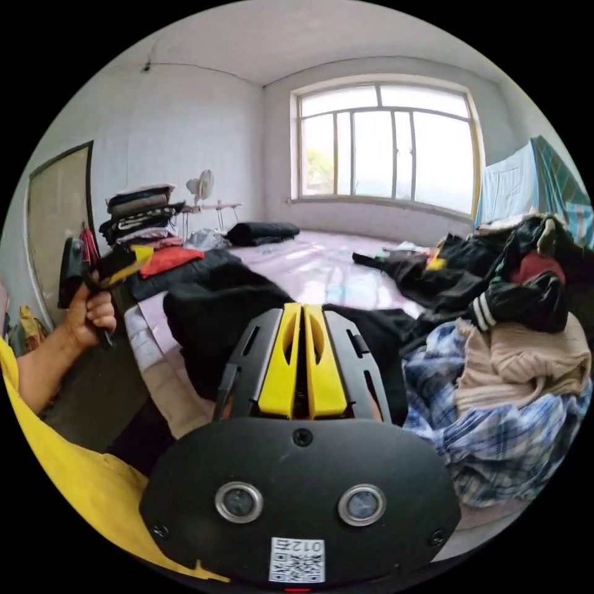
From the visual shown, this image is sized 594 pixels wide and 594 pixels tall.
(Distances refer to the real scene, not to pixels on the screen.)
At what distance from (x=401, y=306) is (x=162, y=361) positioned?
677 mm

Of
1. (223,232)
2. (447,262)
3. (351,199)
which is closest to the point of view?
(447,262)

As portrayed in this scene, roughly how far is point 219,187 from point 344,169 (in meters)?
1.757

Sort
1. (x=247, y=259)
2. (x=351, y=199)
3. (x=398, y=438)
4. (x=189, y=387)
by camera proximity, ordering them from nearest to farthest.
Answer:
1. (x=398, y=438)
2. (x=189, y=387)
3. (x=247, y=259)
4. (x=351, y=199)

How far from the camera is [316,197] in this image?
221.7cm

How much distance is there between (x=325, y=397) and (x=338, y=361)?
0.020 m

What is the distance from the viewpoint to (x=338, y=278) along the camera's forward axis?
0.709 metres

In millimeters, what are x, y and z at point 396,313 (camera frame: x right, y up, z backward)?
(277, -32, -434)

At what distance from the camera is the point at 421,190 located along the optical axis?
5.094 feet

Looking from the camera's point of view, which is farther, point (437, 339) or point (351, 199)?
point (351, 199)

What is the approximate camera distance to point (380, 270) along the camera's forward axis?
81.0cm

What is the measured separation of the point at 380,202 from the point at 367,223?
315 mm

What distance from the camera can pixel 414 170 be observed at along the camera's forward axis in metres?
1.473

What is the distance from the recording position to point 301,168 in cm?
223.3

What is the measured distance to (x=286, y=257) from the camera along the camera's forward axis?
982mm

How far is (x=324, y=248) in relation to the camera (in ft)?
3.973

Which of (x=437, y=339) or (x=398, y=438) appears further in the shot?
(x=437, y=339)

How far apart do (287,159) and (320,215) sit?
106.6cm

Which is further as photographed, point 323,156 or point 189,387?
point 323,156

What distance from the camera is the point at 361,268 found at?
833 mm

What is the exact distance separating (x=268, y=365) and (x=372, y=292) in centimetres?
59.6

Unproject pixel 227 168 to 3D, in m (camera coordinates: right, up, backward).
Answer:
(-0.976, 1.865, -1.893)

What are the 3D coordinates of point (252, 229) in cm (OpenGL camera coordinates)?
(-34.1, 55.2, -122.9)
